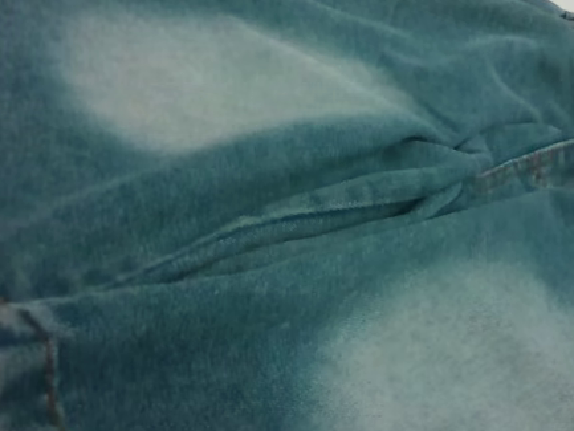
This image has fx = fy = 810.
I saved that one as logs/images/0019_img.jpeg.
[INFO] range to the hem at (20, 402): 18.7 cm.
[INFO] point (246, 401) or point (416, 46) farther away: Point (416, 46).
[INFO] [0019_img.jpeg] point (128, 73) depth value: 30.6 cm.
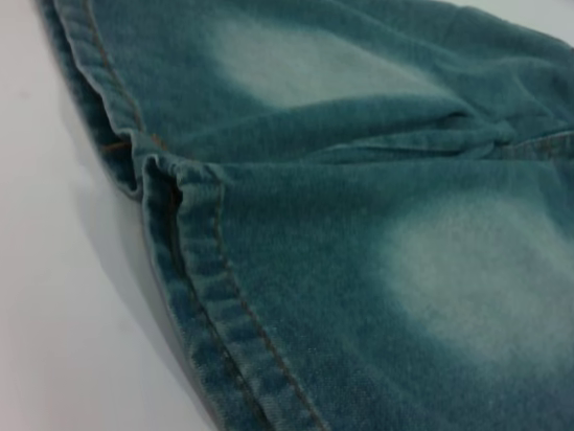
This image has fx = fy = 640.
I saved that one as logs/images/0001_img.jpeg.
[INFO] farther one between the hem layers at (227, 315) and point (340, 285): Point (340, 285).
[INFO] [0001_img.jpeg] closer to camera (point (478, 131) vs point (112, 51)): Point (112, 51).
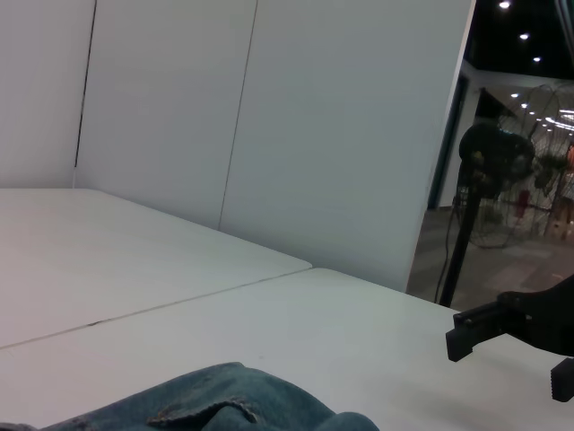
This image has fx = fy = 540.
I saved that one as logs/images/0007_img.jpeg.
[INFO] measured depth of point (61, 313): 52.7 cm.
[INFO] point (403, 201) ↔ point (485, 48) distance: 339.5 cm.
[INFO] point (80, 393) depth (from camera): 39.6 cm.
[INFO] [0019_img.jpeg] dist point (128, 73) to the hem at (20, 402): 15.4 cm.
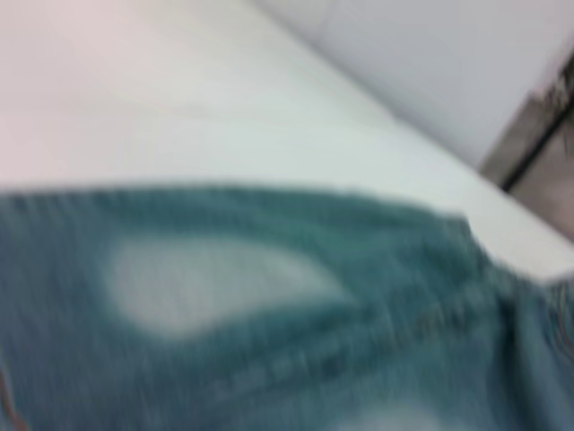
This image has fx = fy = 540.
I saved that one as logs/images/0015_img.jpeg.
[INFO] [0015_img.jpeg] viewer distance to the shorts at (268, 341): 29.8 cm.
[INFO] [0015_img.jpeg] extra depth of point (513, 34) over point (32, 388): 58.3 cm.
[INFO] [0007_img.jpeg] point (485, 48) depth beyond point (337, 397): 336.7 cm.
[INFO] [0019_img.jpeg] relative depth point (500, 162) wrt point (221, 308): 14.3 cm.
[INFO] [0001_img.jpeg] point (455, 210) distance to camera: 31.6 cm.
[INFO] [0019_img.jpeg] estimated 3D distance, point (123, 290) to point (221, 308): 3.0 cm.
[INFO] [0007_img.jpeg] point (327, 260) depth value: 93.3 cm.
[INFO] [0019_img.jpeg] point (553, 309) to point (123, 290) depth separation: 11.1 cm.
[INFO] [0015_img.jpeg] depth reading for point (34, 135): 37.1 cm.
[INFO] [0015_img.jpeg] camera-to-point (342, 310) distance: 34.5 cm.
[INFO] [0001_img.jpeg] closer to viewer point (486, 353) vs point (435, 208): Point (486, 353).
